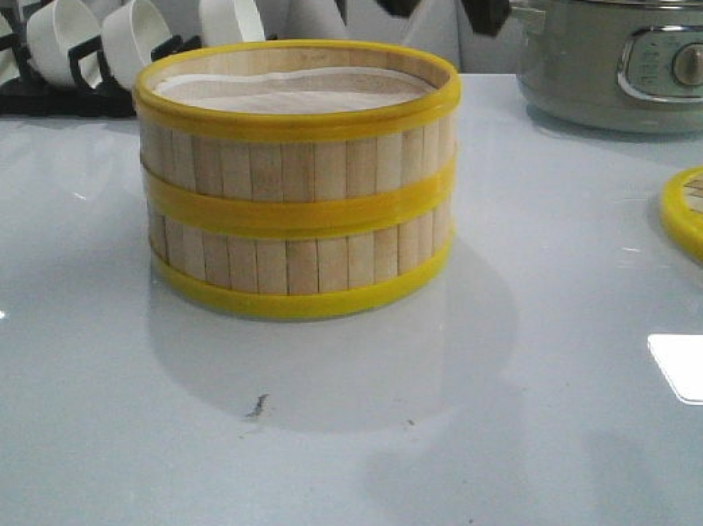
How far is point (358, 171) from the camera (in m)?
0.371
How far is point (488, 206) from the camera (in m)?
0.552
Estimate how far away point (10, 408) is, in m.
0.338
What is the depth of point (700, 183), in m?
0.529
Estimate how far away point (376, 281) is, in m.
0.404
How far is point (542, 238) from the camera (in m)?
0.499
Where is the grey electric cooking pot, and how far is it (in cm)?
(649, 42), 62.8 cm
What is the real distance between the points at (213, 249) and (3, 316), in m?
0.141
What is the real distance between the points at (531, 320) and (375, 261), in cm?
10.3
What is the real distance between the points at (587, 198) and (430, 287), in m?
0.208
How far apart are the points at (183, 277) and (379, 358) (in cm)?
13.3
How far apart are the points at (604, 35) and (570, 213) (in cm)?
21.6
